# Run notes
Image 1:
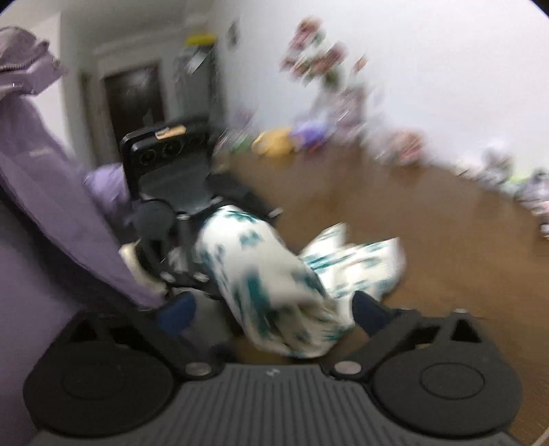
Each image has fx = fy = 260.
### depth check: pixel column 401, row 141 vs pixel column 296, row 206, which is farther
Pixel column 401, row 141.

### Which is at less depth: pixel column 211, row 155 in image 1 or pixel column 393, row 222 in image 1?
Pixel column 211, row 155 in image 1.

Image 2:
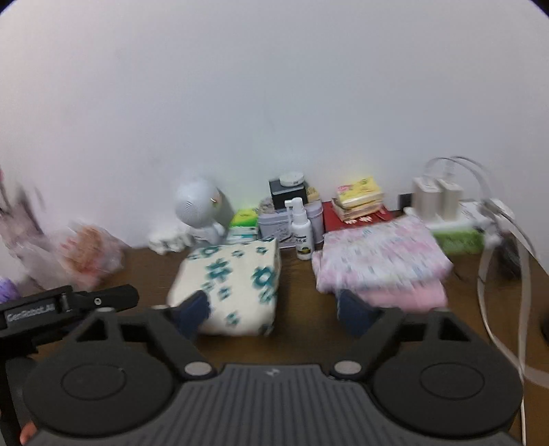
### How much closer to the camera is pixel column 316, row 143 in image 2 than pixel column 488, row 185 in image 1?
19.3 centimeters.

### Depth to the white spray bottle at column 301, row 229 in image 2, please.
Around 30.2 centimeters.

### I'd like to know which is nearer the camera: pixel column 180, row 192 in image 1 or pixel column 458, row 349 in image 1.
Pixel column 458, row 349 in image 1.

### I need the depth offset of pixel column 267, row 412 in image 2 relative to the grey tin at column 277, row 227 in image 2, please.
Around -28.2 centimeters.

